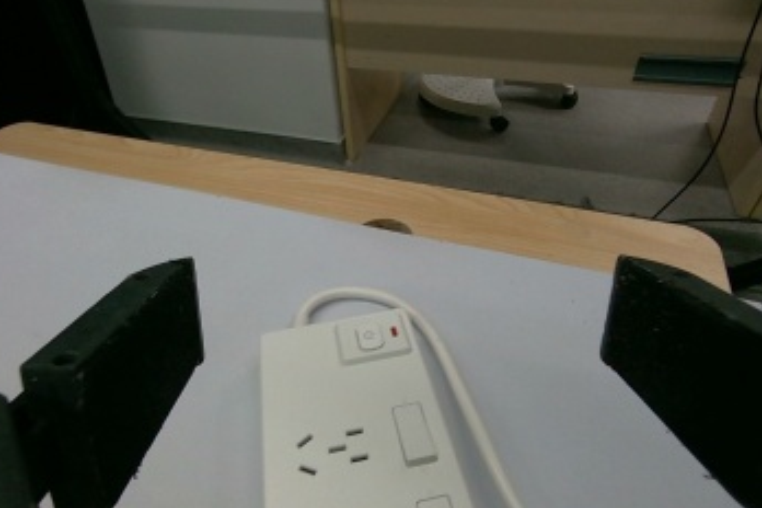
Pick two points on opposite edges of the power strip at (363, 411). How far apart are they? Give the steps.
Actual span: about 8.4 cm
Endpoints: (264, 414), (439, 409)
Span in pixels = sqrt((439 - 264)^2 + (414 - 409)^2) = 175 px
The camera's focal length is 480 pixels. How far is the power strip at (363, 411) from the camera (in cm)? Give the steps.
Distance = focal length * actual span / span in pixels = 480 * 8.4 / 175 = 23.0 cm
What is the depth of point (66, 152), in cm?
55.2
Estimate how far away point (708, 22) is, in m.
1.098
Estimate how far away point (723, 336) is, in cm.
7.1
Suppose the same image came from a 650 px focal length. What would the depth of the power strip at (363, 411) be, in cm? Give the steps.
Distance = focal length * actual span / span in pixels = 650 * 8.4 / 175 = 31.2 cm
